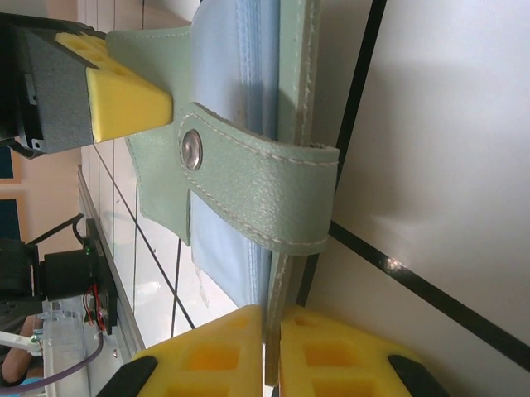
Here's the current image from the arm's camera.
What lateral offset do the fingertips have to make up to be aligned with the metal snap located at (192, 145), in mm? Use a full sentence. I need to move sideways to line up with the metal snap located at (192, 145), and the move is 20 mm left.
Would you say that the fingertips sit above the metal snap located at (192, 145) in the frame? No.
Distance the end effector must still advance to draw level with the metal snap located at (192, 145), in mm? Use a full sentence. For the fingertips to be even with the metal snap located at (192, 145), the arm must advance 12 mm.
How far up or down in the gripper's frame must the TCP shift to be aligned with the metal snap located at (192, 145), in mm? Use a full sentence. For the arm to point straight at the metal snap located at (192, 145), its up/down shift in the end effector's frame is 48 mm up.
